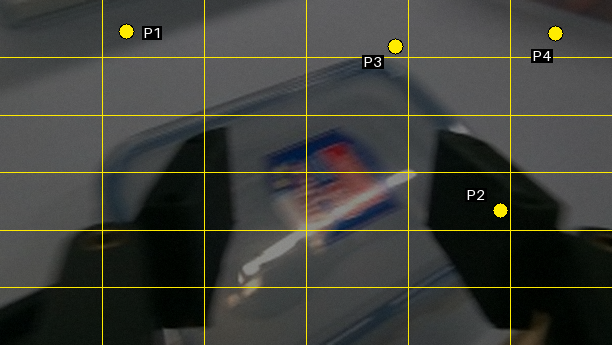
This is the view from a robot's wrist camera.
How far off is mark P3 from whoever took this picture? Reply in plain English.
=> It's roughly 271 mm from the lens.
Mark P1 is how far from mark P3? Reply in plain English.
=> 157 mm
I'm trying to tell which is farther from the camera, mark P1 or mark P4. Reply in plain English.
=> Mark P4, I'd say.
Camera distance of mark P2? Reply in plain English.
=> Looks like 81 mm.
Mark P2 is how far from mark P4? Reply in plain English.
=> Around 276 mm.
